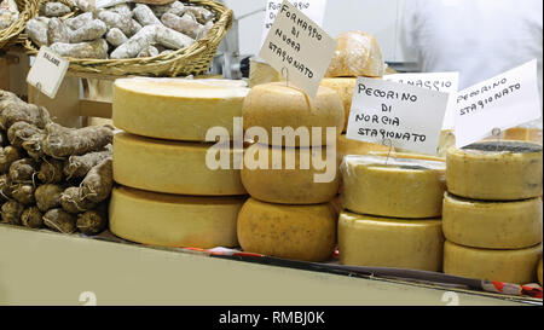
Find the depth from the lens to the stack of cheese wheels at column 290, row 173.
2.23 m.
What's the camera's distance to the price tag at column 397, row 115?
2.24 m.
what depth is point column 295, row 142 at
2.24 m.
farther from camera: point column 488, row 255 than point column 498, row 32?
No.
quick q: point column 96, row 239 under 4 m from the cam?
Yes.
